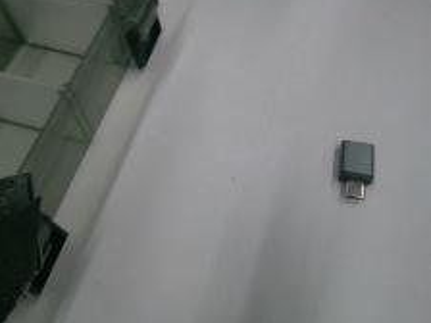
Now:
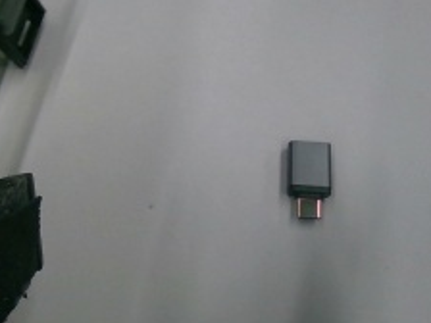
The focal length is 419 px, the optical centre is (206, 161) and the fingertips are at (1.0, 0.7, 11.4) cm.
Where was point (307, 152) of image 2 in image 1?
[356, 149]
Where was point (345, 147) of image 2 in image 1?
[384, 148]
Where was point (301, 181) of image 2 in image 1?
[350, 169]
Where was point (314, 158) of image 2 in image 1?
[361, 154]
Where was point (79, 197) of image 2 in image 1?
[178, 167]
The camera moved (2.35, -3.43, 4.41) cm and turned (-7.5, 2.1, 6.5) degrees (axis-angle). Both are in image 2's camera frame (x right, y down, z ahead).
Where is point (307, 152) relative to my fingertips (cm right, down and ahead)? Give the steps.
Same point in image 1: (356, 149)
Lens distortion: small
With the camera's turn undone = (356, 149) rotated by (7.5, -2.1, -6.5) degrees = (336, 78)
Disparity in y = 78 − 152 = -74 px
Pixels from centre = 78 − 161 = -83 px
Depth = (focal length × move down − pixels from centre × move ahead) ÷ disparity = (419 × (-3.43) − (-83) × 4.41) ÷ (-74) = (-1437.17 − (-366.03)) ÷ (-74) = -1071.14 ÷ (-74) = 14.5 cm
Right of the camera = (x − centre x) × depth ÷ focal length = (307 − 206) × 14.5 ÷ 419 = 3.5 cm
Down from the camera = (y − centre y) × depth ÷ focal length = (152 − 161) × 14.5 ÷ 419 = -0.3 cm
From the fingertips = (right, down, depth) − fingertips = (3.5, -0.3, 14.5) − (1.0, 0.7, 11.4) = (2.5, -1.0, 3.1) cm
Would closing now pinch that exact spot? no
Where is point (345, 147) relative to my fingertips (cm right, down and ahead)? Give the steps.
Same point in image 1: (384, 148)
Lens distortion: small
With the camera's turn undone = (384, 148) rotated by (7.5, -2.1, -6.5) degrees = (363, 74)
Disparity in y = 74 − 147 = -73 px
Pixels from centre = 74 − 161 = -87 px
Depth = (focal length × move down − pixels from centre × move ahead) ÷ disparity = (419 × (-3.43) − (-87) × 4.41) ÷ (-73) = (-1437.17 − (-383.67)) ÷ (-73) = -1053.5 ÷ (-73) = 14.4 cm
Right of the camera = (x − centre x) × depth ÷ focal length = (345 − 206) × 14.4 ÷ 419 = 4.8 cm
Down from the camera = (y − centre y) × depth ÷ focal length = (147 − 161) × 14.4 ÷ 419 = -0.5 cm
From the fingertips = (right, down, depth) − fingertips = (4.8, -0.5, 14.4) − (1.0, 0.7, 11.4) = (3.8, -1.2, 3.0) cm
Would closing now pinch that exact spot? no
